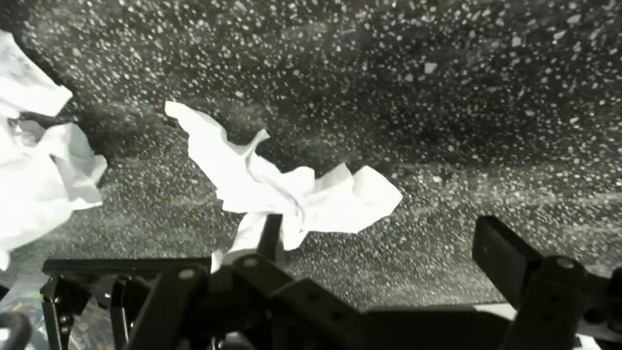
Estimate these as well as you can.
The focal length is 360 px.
does the surface at column 510, row 36 sit closer to the lens than the surface at column 216, row 226 does
Write 1 for yes and 0 for no.

1

Estimate depth: the surface at column 296, row 324. Use a full sentence.

The depth at the surface at column 296, row 324 is 0.086 m.

Looking at this photo, what's the depth of the surface at column 485, row 29? Use a full sentence.

The depth of the surface at column 485, row 29 is 0.137 m.

Is the separation between the surface at column 573, row 283 and the camera under 0.2 m? Write 1 for yes and 0 for no.

1

Depth reading at the surface at column 542, row 57? Use a full sentence.

Looking through the camera, the surface at column 542, row 57 is about 0.142 m away.

What depth would a depth sensor at the camera report for the surface at column 175, row 197? Use a full sentence.

The range from the camera to the surface at column 175, row 197 is 0.278 m.

Please determine how far apart the surface at column 573, row 283 and the surface at column 296, row 324 are. Use a full sentence.

Between the surface at column 573, row 283 and the surface at column 296, row 324, the distance is 0.080 m.

